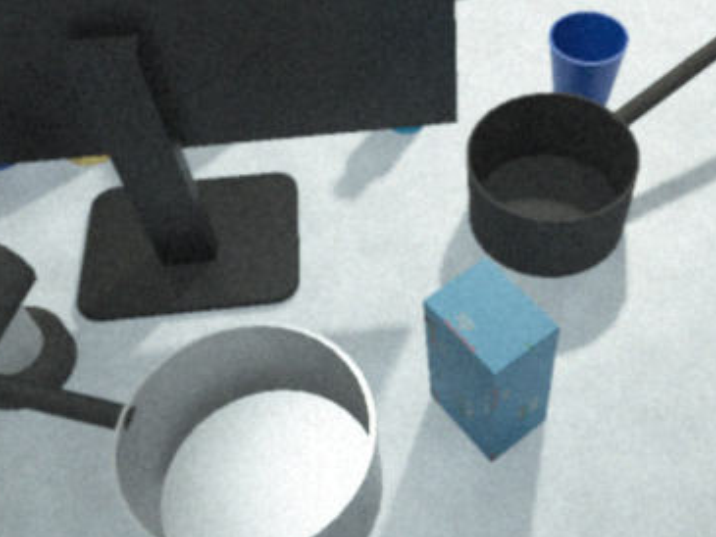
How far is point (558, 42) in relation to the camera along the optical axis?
38.86 inches

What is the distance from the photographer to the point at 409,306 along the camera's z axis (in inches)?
35.32

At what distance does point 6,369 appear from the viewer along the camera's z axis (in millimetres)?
853

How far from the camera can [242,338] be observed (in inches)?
30.70

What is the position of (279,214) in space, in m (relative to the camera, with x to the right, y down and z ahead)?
(-0.081, -0.056, 0.968)

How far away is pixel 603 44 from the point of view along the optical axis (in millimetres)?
991

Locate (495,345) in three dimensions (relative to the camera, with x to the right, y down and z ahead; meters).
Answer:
(0.103, 0.058, 0.676)

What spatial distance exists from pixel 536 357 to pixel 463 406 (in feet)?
0.340

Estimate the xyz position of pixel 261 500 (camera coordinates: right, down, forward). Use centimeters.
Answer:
(-8.1, 20.0, 79.4)

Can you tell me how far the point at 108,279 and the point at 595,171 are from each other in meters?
0.518

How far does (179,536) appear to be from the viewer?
0.785 m

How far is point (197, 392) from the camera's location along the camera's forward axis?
0.812 metres

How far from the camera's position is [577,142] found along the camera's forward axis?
0.955 meters

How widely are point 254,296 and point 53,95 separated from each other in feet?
0.850

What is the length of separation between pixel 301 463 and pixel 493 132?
0.387 m

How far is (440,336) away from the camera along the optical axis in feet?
2.356
